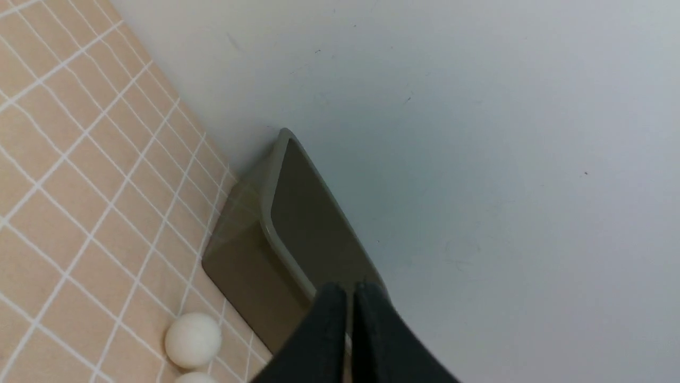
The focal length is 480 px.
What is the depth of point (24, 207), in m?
0.293
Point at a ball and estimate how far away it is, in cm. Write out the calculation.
Position in the image: (192, 340)
Edges: (174, 321), (211, 359)
Span in the image = √((211 − 174)² + (359 − 321)²) = 53 px
Real span ≈ 3.9 cm
Depth = focal length × real span ÷ span in the image = 480 × 3.9 ÷ 53 = 35.3 cm
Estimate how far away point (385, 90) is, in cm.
56.8
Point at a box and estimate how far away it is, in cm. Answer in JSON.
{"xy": [249, 250], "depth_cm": 42.2}
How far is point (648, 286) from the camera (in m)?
0.730
